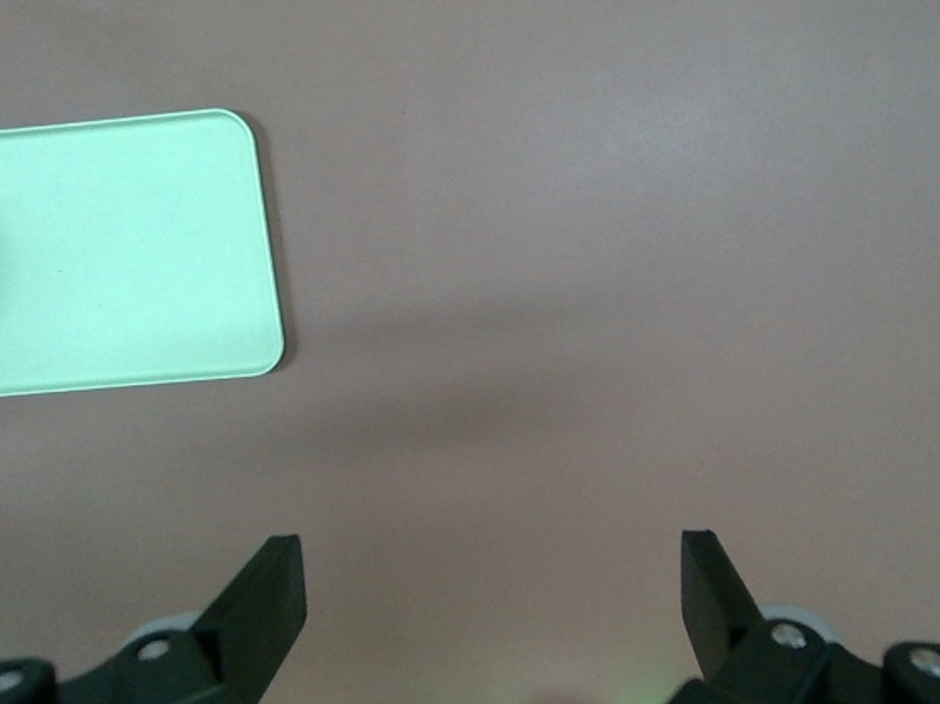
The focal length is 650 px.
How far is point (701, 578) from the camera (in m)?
0.129
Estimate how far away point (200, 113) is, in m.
0.621
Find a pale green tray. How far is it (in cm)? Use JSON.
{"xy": [138, 281], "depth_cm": 65.0}
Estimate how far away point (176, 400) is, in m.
0.673
